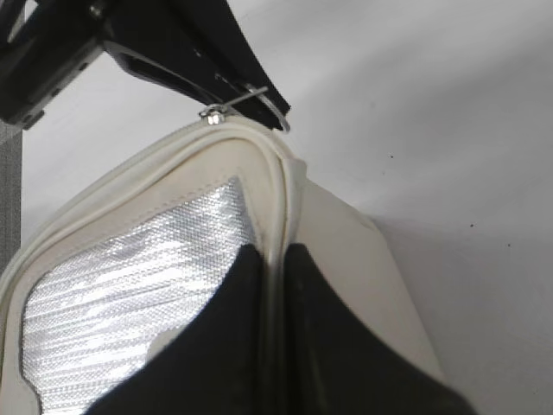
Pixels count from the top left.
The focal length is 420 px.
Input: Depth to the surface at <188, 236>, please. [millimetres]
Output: 140
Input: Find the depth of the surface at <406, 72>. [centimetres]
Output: 30.4
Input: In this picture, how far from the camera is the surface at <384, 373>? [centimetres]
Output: 6.4
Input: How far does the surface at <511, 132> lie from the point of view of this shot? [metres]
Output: 0.261
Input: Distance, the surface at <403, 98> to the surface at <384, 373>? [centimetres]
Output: 26.4
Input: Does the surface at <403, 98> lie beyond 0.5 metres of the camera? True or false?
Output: False
